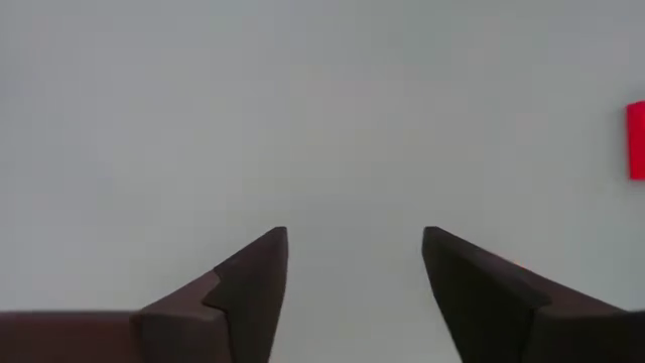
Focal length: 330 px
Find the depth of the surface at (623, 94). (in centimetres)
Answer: 28.1 cm or so.
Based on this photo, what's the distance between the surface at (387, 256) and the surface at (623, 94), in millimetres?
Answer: Roughly 255 mm.
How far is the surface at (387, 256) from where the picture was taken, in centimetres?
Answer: I'd say 23.4 cm.
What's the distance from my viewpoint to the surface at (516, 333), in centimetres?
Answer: That's 6.1 cm.
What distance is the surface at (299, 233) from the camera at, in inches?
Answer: Roughly 8.8 in.
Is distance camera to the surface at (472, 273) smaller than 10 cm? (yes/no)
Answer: Yes.
